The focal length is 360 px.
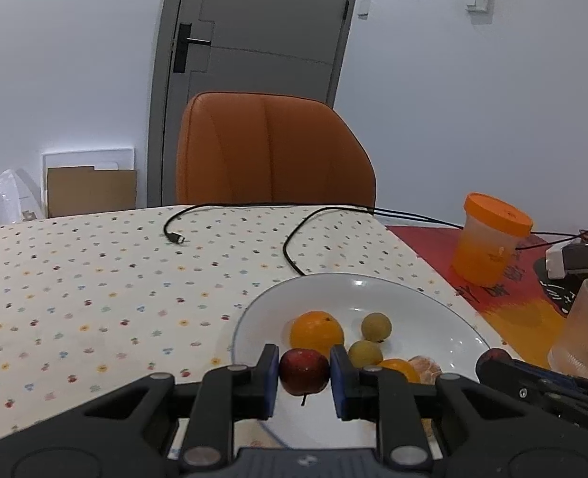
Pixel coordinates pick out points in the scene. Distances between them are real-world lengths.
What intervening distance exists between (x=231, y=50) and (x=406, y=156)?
0.894 metres

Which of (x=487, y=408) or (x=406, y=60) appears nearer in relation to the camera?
(x=487, y=408)

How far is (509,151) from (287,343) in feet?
2.890

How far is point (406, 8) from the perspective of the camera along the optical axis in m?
1.126

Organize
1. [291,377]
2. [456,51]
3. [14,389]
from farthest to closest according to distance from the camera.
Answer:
[456,51] > [14,389] > [291,377]

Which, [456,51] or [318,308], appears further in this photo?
[456,51]

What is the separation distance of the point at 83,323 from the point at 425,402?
27.2 centimetres

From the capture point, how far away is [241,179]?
625 mm

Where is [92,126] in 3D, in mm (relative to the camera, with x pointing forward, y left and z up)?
(1341, 900, 517)

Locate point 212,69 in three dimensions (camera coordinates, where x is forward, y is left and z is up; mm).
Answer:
(1420, 363, 761)

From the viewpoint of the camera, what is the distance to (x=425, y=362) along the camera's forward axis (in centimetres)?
24.6

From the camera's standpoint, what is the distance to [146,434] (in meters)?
0.064

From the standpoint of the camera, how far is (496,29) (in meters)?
0.776

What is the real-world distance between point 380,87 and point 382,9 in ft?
1.247

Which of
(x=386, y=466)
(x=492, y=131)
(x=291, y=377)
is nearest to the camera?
(x=386, y=466)

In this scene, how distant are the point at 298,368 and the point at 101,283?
0.854 ft

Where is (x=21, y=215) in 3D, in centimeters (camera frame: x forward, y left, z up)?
(113.6, 112.6, 12.4)

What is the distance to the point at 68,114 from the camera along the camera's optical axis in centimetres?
126.6

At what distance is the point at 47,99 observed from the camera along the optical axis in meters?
1.188

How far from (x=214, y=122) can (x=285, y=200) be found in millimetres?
231

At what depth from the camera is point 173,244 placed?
394 millimetres

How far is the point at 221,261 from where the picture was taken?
1.227 ft
